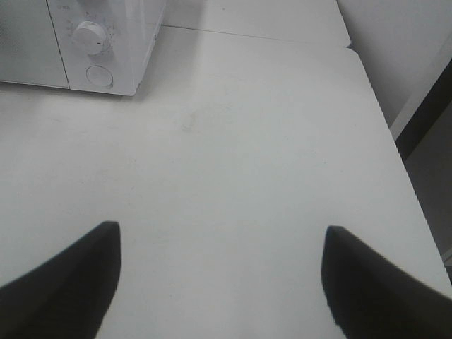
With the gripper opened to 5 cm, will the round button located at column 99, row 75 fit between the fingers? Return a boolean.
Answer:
True
